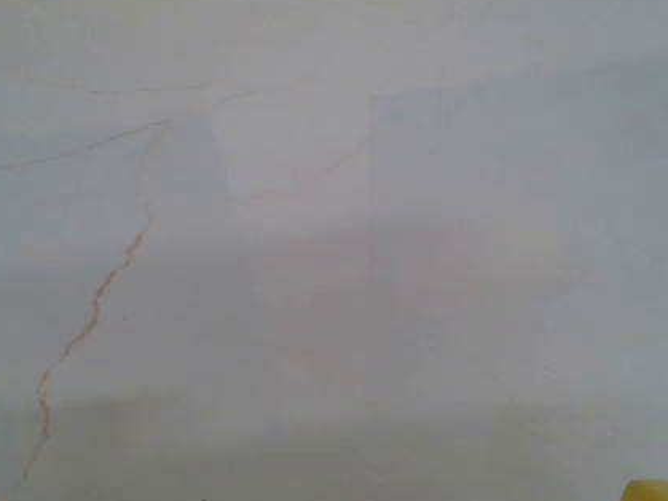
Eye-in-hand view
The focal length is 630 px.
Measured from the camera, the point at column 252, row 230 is 22.8 cm away.
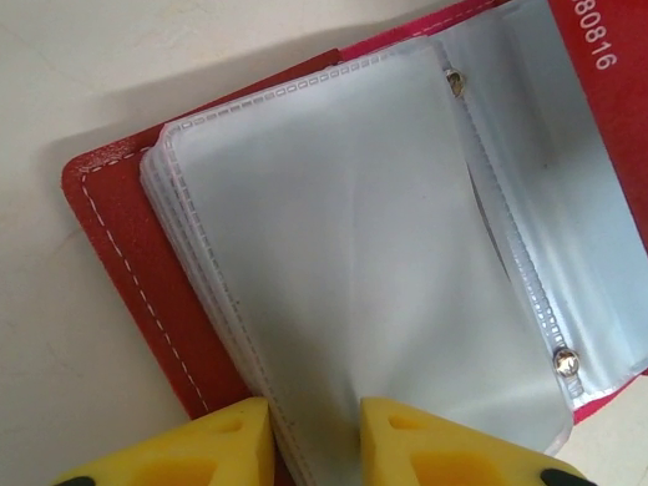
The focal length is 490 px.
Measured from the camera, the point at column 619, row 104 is 8.6 cm away.
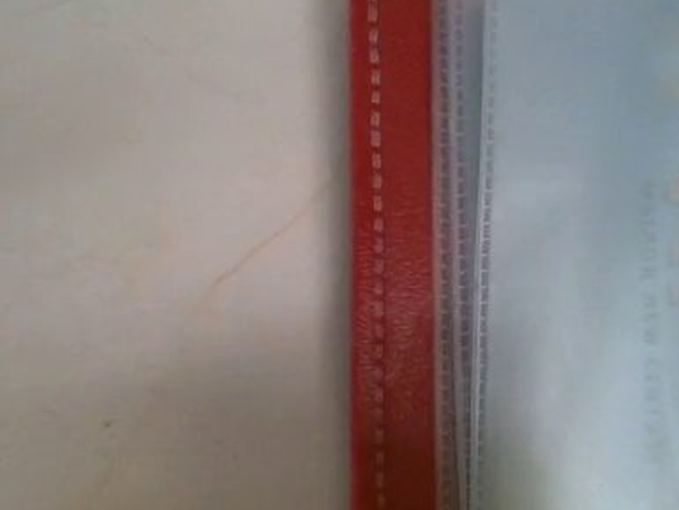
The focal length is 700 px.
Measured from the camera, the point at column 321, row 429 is 9.8 cm away.
